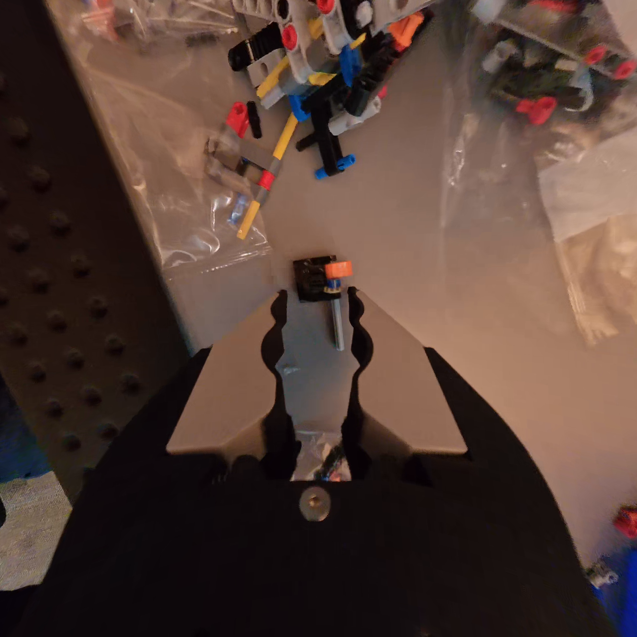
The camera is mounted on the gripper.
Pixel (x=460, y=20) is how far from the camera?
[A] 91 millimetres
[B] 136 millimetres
B

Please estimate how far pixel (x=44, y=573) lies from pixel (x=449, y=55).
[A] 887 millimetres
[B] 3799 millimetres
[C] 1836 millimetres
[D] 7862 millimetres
C

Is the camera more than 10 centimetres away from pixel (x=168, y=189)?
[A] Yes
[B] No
A

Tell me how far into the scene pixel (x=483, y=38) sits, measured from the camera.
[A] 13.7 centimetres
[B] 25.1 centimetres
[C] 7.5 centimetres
A

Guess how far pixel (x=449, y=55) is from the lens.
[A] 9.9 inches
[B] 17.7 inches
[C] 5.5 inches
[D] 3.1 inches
C

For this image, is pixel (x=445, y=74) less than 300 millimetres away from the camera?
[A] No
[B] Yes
B

